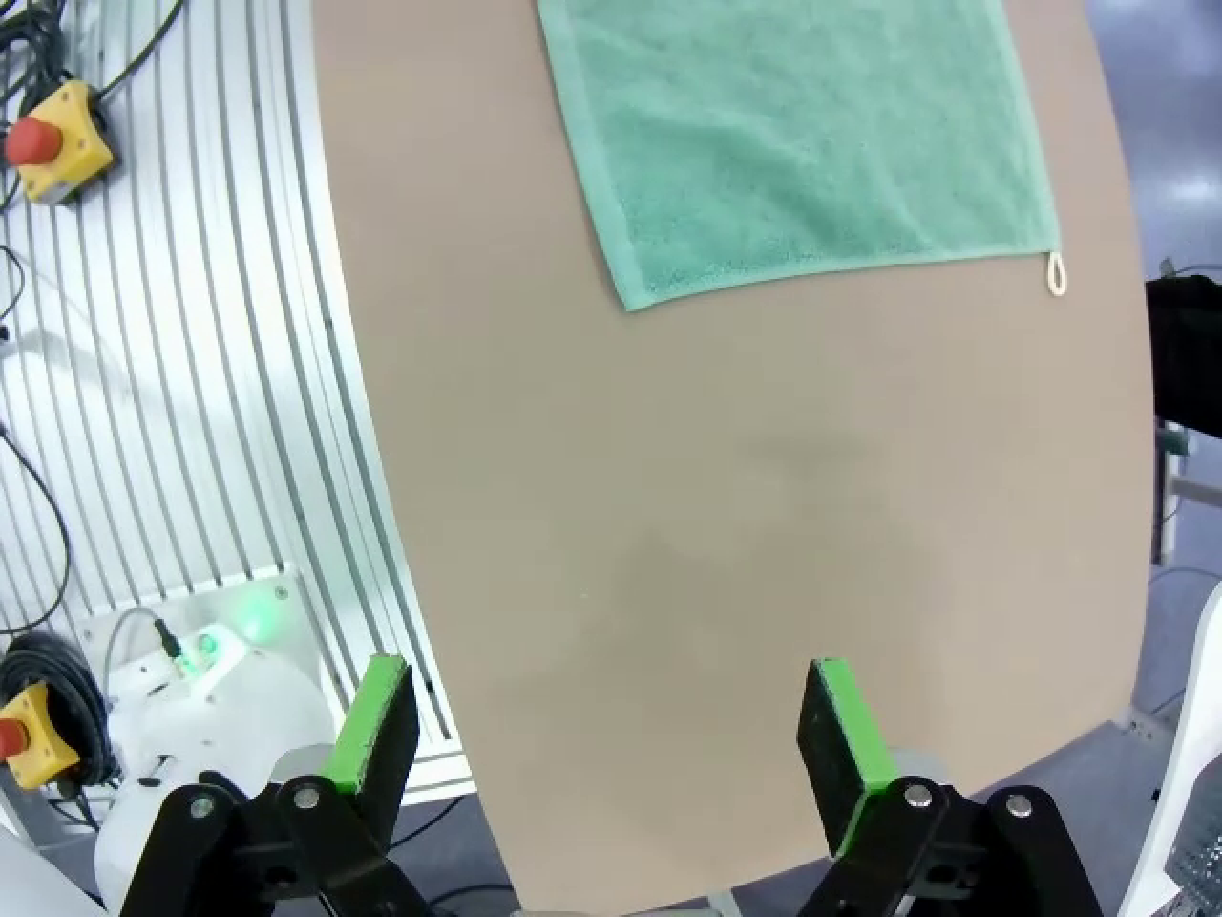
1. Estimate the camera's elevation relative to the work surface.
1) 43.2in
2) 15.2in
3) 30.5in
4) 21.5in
2)
